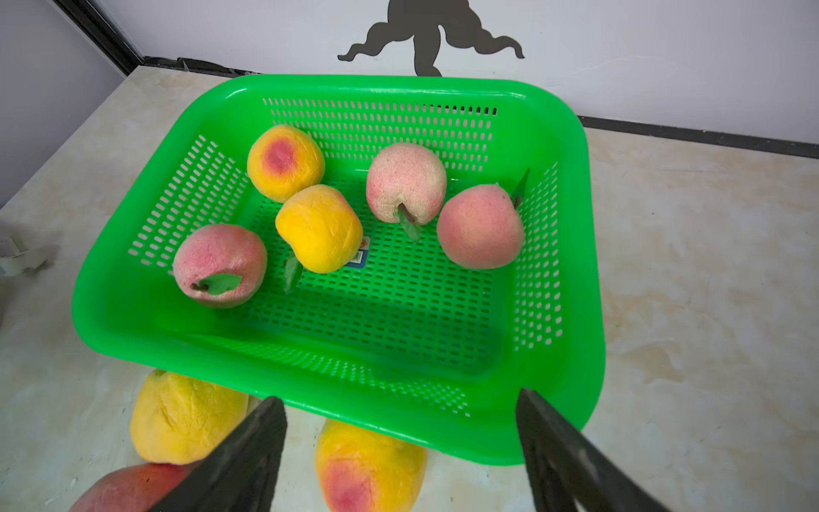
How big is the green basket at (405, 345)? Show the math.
Actual size ~ 38.1 cm
Edge pixels: (144, 169), (600, 302)
Apparent size = sqrt((600 - 144)**2 + (302 - 169)**2) = 475 px
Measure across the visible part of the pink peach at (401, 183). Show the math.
Actual size ~ 7.5 cm
Edge pixels: (367, 180), (446, 187)
Apparent size = sqrt((446 - 367)**2 + (187 - 180)**2) = 79 px
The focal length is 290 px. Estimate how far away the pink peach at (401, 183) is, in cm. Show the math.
Distance = focal length * actual size / apparent size = 290 * 7.5 / 79 = 27.5 cm
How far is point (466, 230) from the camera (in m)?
0.24
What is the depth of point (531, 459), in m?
0.08
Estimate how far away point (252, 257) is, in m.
0.27
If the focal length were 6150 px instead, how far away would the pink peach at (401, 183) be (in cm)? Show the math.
Distance = focal length * actual size / apparent size = 6150 * 7.5 / 79 = 583.9 cm
